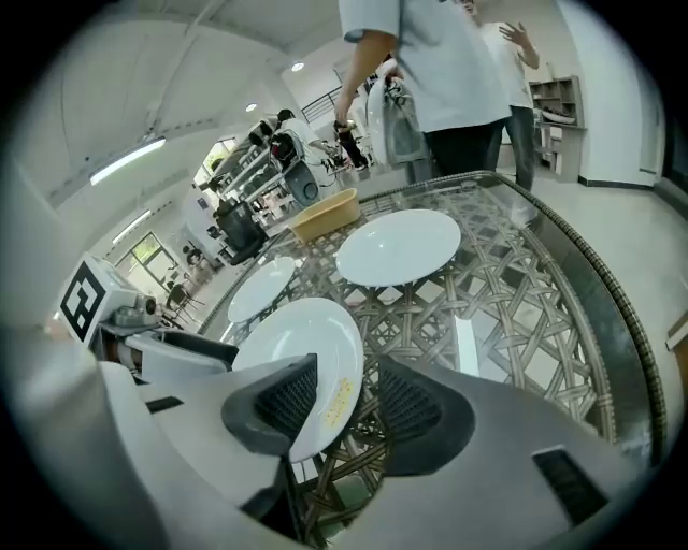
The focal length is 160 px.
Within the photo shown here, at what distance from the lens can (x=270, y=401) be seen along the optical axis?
2.38 inches

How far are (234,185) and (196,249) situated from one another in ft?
7.803

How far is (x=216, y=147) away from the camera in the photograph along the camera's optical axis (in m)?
2.798

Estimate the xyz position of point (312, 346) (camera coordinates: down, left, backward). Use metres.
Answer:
(0.068, 0.033, -0.147)

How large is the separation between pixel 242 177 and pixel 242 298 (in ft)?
10.523

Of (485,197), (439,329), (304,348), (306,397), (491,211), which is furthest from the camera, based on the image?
(485,197)

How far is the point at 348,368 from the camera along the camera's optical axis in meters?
0.120

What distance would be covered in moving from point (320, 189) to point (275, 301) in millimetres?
1588

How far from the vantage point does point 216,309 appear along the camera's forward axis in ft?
1.059

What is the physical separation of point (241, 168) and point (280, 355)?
3.340m

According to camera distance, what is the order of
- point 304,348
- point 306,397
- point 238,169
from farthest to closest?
point 238,169, point 304,348, point 306,397

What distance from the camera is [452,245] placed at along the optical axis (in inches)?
5.73

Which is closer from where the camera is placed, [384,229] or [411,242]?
[411,242]

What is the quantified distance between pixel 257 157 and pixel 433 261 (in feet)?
10.013

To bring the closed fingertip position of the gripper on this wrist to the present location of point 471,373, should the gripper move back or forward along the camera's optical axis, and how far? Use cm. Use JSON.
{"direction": "back", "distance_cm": 2.3}

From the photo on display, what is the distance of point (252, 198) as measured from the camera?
261.1 cm

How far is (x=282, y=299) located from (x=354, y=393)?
0.621ft

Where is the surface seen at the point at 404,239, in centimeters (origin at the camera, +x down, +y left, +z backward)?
(-5.0, -7.9, -20.9)

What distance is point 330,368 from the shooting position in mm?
128

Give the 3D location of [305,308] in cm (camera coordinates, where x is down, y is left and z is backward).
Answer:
(3.6, 4.5, -17.2)

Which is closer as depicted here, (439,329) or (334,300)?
(439,329)

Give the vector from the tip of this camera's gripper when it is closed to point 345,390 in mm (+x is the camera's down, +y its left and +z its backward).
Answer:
(37, -6, -5)

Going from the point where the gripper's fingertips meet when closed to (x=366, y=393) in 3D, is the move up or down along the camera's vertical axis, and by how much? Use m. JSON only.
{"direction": "down", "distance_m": 0.035}

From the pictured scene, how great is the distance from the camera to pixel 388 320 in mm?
145

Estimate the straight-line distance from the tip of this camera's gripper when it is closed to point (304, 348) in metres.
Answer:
0.058

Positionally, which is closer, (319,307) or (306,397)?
(306,397)

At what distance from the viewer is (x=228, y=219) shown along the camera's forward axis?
1865 mm
